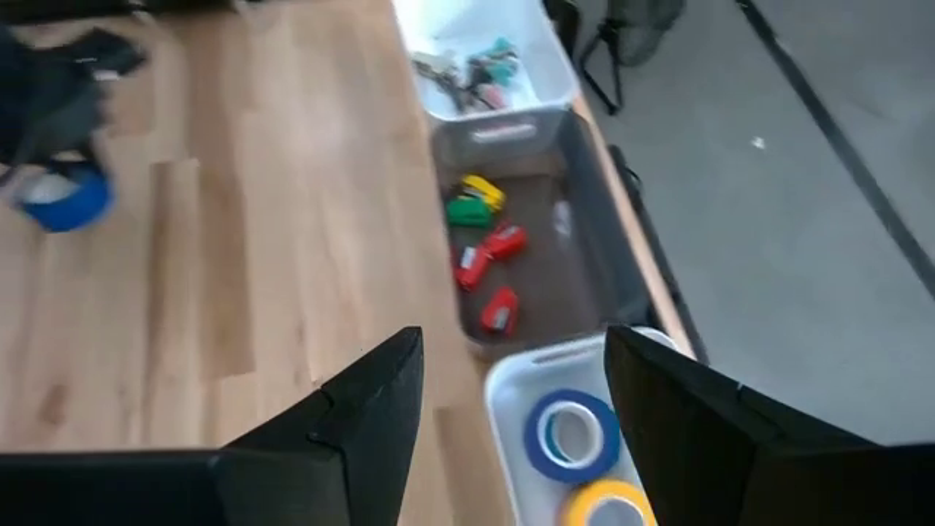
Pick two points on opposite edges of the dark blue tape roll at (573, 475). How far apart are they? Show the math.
Real size ~ 6.4 cm
Edges: (562, 480), (584, 392)
Size in the image = sqrt((584 - 562)**2 + (480 - 392)**2) = 91 px
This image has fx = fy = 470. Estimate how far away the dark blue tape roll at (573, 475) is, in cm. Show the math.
Distance from the camera = focal length * real size / size in the image = 470 * 6.4 / 91 = 33.1 cm
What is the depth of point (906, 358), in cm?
134.9
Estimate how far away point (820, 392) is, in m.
1.293
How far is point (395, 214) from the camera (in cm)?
44.8
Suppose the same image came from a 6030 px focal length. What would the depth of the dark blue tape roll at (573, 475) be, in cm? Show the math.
Distance from the camera = focal length * real size / size in the image = 6030 * 6.4 / 91 = 424.1 cm
